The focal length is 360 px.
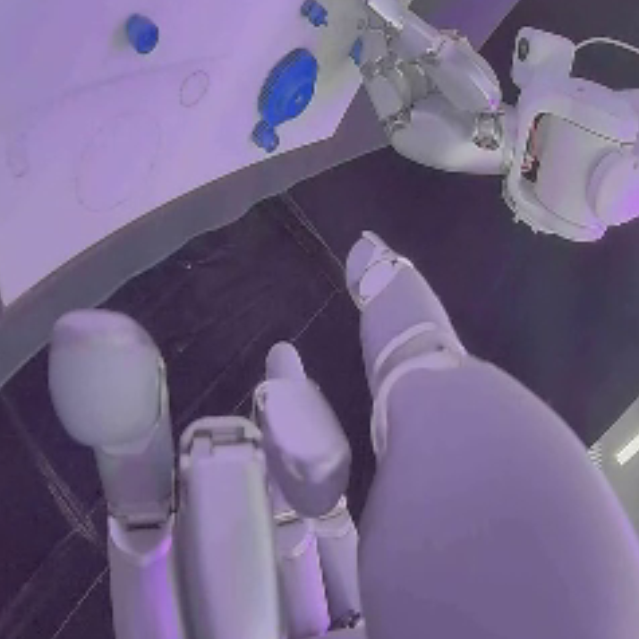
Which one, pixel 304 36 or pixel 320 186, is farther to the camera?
pixel 320 186

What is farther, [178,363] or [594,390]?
[594,390]

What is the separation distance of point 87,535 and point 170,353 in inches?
13.51

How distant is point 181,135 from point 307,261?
731 mm

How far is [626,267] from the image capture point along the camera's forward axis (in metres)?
0.879

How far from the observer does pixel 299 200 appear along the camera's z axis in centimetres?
102.6

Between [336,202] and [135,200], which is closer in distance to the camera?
[135,200]

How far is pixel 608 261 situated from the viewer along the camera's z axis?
2.944 feet

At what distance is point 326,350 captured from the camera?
92.0 centimetres

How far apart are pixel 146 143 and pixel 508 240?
1.019 metres

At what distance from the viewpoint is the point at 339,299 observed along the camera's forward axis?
0.988 meters

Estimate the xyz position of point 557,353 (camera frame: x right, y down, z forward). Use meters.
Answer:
(0.760, 0.062, 1.002)

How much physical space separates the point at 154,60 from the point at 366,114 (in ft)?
1.246

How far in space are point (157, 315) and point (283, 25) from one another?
2.033 ft

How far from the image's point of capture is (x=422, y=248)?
107.1 cm

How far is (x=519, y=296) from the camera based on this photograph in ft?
3.320

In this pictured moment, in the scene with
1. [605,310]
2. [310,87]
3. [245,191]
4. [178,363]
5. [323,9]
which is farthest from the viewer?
[605,310]

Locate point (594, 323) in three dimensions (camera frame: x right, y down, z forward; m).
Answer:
(0.869, -0.026, 0.944)

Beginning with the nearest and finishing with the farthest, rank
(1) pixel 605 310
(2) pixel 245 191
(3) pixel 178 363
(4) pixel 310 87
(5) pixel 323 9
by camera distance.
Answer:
(5) pixel 323 9, (4) pixel 310 87, (2) pixel 245 191, (3) pixel 178 363, (1) pixel 605 310

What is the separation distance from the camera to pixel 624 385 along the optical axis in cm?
94.1

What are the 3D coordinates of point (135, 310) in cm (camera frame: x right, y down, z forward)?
(-38.8, -2.8, 73.3)

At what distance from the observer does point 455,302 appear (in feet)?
3.524

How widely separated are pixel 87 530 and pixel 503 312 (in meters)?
1.177
